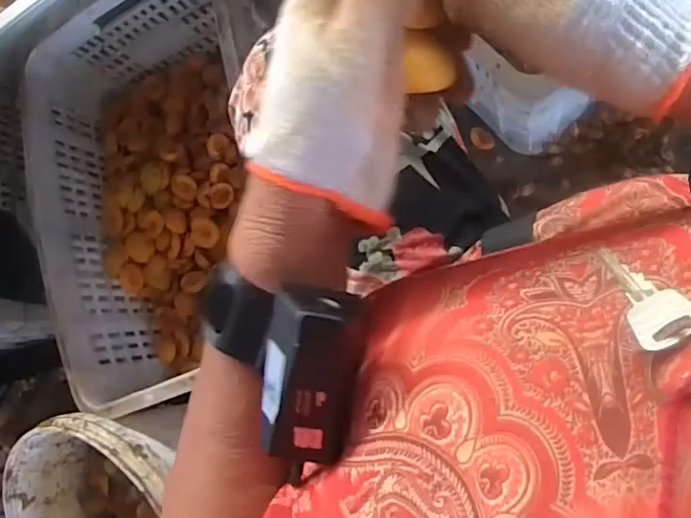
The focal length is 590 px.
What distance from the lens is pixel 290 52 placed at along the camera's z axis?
0.215m

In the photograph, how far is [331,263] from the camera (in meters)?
0.251

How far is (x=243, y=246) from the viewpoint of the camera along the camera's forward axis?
23.9 cm

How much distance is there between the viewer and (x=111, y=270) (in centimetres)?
85.0

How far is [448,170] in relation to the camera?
0.405 m

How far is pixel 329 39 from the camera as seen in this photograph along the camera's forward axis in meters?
0.205

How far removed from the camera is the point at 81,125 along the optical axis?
857 millimetres

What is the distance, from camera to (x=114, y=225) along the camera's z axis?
2.744 feet

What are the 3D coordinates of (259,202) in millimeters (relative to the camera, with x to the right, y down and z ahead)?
(-35, -22, 234)

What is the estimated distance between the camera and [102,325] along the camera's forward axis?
781 mm
